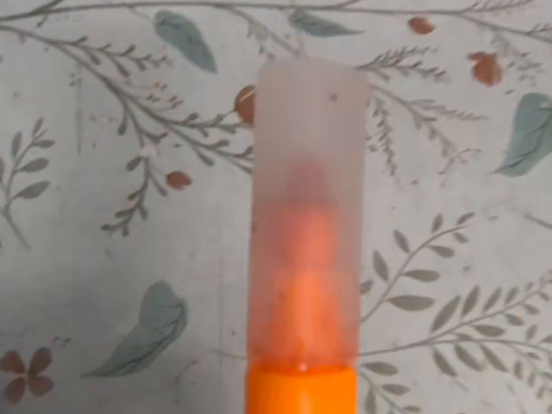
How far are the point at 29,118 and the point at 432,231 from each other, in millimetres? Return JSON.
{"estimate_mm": 114}
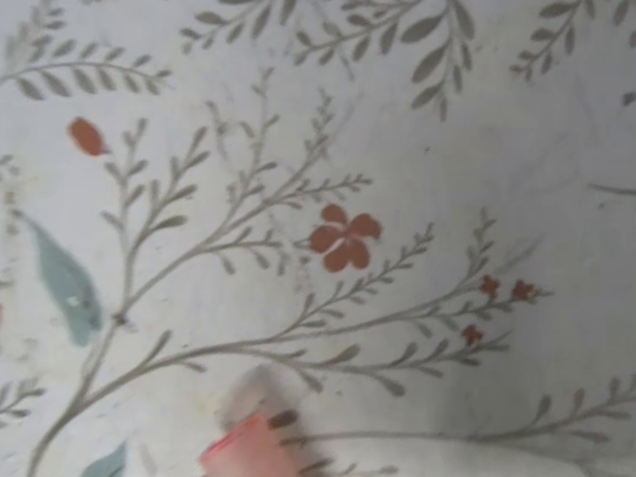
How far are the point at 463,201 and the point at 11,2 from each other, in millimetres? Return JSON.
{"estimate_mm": 111}
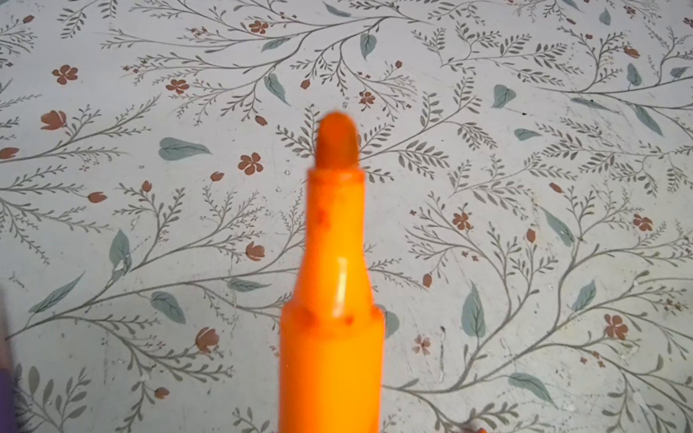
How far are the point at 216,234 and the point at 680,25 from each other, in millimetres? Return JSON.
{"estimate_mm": 530}
